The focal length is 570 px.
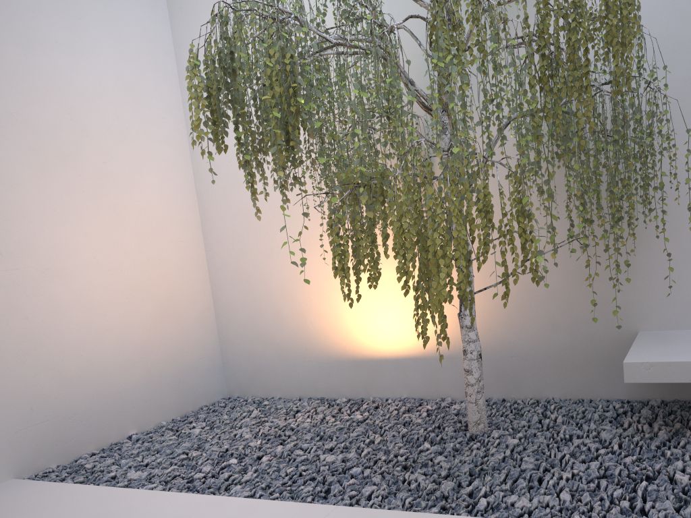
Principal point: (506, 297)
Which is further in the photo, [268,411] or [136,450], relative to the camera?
[268,411]

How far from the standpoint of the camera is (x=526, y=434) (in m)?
3.02

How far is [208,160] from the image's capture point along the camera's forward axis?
4182mm

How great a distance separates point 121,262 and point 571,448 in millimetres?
3152

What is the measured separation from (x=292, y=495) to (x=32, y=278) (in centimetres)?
210

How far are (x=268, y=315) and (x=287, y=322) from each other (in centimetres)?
18

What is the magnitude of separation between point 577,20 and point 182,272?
3444 millimetres

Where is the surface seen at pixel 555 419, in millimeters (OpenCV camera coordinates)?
(300, 695, 3219)

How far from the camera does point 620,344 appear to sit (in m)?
3.37

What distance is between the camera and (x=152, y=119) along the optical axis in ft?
12.9

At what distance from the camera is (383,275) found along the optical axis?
384 cm

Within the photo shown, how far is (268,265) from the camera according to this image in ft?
13.6

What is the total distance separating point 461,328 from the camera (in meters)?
3.07

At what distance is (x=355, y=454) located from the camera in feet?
9.80

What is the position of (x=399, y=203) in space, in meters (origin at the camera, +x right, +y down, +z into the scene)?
(-0.39, -0.34, 2.04)

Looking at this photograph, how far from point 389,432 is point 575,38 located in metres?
2.30

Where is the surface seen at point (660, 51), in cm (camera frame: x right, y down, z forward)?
(81, -133, 306)

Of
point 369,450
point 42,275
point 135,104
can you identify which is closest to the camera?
point 369,450

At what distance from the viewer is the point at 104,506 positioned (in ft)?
8.54

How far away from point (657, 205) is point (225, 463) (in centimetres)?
271

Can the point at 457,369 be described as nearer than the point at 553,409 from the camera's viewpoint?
No

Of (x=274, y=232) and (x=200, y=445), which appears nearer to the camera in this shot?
(x=200, y=445)

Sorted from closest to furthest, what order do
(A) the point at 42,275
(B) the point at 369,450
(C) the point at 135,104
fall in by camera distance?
1. (B) the point at 369,450
2. (A) the point at 42,275
3. (C) the point at 135,104
